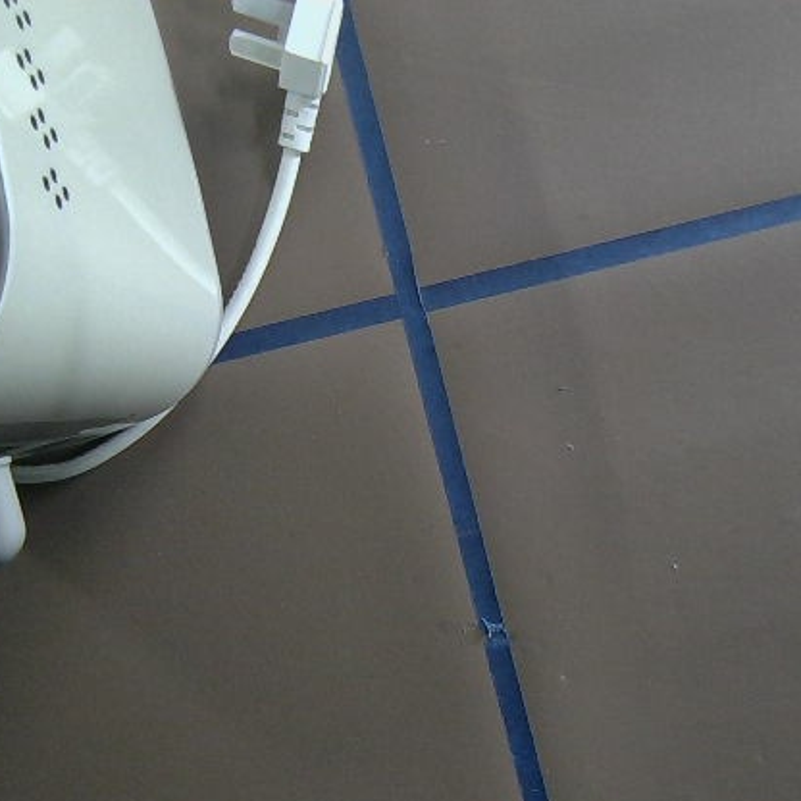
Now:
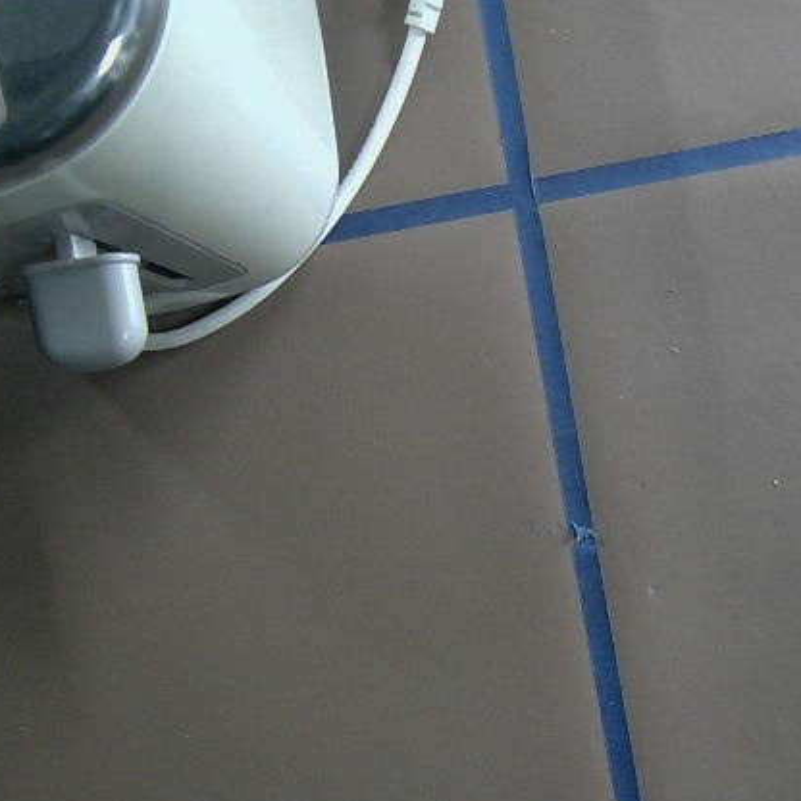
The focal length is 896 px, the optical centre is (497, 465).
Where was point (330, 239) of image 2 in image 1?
[221, 359]
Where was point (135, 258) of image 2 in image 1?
[7, 461]
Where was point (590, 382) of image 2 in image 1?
[490, 482]
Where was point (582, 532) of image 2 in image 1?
[493, 628]
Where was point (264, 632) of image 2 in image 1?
[185, 751]
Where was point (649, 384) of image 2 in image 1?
[548, 480]
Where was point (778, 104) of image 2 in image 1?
[652, 203]
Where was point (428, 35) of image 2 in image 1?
[303, 155]
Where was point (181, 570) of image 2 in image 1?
[96, 698]
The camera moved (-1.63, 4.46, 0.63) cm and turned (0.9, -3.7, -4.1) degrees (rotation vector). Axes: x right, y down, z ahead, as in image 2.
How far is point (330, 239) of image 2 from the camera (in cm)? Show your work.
Match in image 1: (221, 359)
Lens distortion: small
With the camera's turn undone = (221, 359) rotated by (-0.9, 3.7, 4.1) degrees = (291, 358)
Disparity in y = 358 − 239 = 119 px
Pixels from centre = 358 − 465 = -107 px
Depth = (focal length × move down − pixels from centre × move ahead) ÷ disparity = (896 × 4.46 − (-107) × 0.63) ÷ 119 = (3996.16 − (-67.41)) ÷ 119 = 4063.57 ÷ 119 = 34.1 cm
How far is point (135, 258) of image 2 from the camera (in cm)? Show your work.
Match in image 1: (7, 461)
Lens distortion: small
With the camera's turn undone = (7, 461) rotated by (-0.9, 3.7, 4.1) degrees = (81, 443)
Disparity in y = 443 − 258 = 185 px
Pixels from centre = 443 − 465 = -22 px
Depth = (focal length × move down − pixels from centre × move ahead) ÷ disparity = (896 × 4.46 − (-22) × 0.63) ÷ 185 = (3996.16 − (-13.86)) ÷ 185 = 4010.02 ÷ 185 = 21.7 cm
